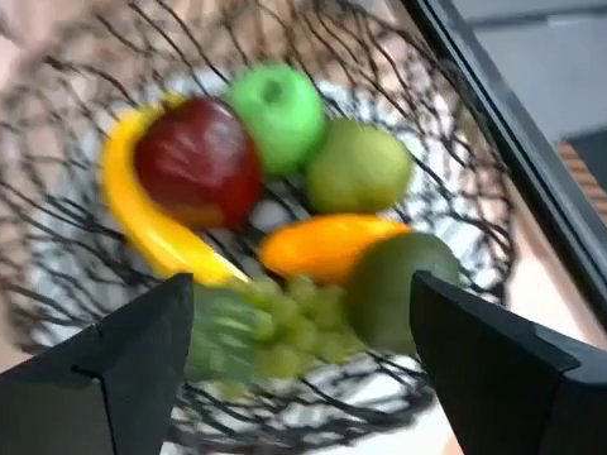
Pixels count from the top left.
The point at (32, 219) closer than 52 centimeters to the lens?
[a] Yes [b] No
a

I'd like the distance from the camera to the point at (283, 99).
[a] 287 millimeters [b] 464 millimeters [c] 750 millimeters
a

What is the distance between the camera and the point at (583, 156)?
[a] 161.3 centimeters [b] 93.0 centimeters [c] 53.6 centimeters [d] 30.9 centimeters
a

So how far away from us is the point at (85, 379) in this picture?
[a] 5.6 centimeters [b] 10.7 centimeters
a

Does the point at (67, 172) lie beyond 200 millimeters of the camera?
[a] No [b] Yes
b

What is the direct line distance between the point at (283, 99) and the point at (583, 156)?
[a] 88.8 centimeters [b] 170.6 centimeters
b

